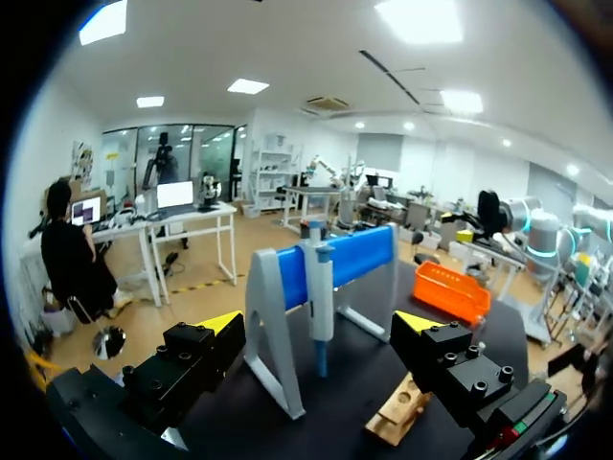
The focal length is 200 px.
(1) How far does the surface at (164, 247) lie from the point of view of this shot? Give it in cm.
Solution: 237.0
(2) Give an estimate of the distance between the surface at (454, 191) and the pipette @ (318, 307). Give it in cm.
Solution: 536.2
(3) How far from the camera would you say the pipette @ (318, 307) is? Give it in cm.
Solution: 22.3
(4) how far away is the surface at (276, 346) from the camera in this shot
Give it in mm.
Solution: 209
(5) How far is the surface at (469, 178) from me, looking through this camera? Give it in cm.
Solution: 375.8
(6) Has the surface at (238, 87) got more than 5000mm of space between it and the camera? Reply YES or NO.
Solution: NO.
